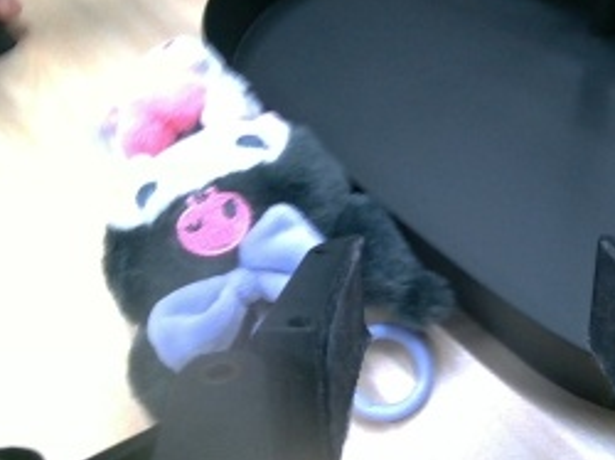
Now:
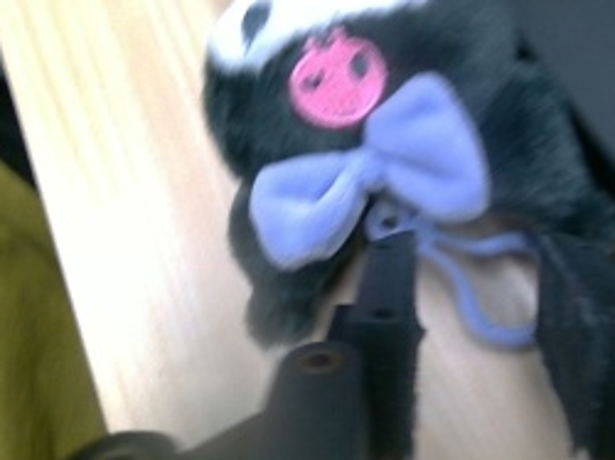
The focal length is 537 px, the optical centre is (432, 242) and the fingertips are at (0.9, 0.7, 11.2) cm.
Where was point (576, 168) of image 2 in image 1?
[407, 257]
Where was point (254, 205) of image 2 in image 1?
[151, 329]
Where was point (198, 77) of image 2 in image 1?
[99, 248]
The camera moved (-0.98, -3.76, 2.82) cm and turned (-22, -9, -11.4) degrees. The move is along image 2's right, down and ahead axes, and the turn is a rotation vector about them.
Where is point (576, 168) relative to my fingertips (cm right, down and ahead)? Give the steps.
Match in image 1: (407, 257)
Lens distortion: small
With the camera's turn undone = (407, 257) rotated by (22, 9, 11.4) degrees = (512, 46)
Shift in y = 46 - 168 = -122 px
Pixels from centre = 46 - 242 = -196 px
Depth = (focal length · move down - pixels from centre · move ahead) / shift = (537 · (-3.76) - (-196) · 2.82) / (-122) = (-2019.12 - (-552.72)) / (-122) = -1466.4 / (-122) = 12.0 cm
Right of the camera = (x - centre x) · depth / focal length = (576 - 432) · 12.0 / 537 = 3.2 cm
Down from the camera = (y - centre y) · depth / focal length = (168 - 242) · 12.0 / 537 = -1.7 cm
From the fingertips = (right, down, depth) - fingertips = (3.2, -1.7, 12.0) - (0.9, 0.7, 11.2) = (2.3, -2.4, 0.8) cm
Would the fingertips close on that exact spot? no
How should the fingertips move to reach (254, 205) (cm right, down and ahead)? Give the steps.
Match in image 1: (151, 329)
Lens distortion: small
With the camera's turn undone = (151, 329) rotated by (22, 9, 11.4) degrees = (254, 74)
Shift in y = 74 - 205 = -131 px
Pixels from centre = 74 - 242 = -168 px
Depth = (focal length · move down - pixels from centre · move ahead) / shift = (537 · (-3.76) - (-168) · 2.82) / (-131) = (-2019.12 - (-473.76)) / (-131) = -1545.36 / (-131) = 11.8 cm
Right of the camera = (x - centre x) · depth / focal length = (254 - 432) · 11.8 / 537 = -3.9 cm
Down from the camera = (y - centre y) · depth / focal length = (205 - 242) · 11.8 / 537 = -0.8 cm
From the fingertips = (right, down, depth) - fingertips = (-3.9, -0.8, 11.8) - (0.9, 0.7, 11.2) = (-4.8, -1.5, 0.6) cm
Would the fingertips close on that exact spot? maybe
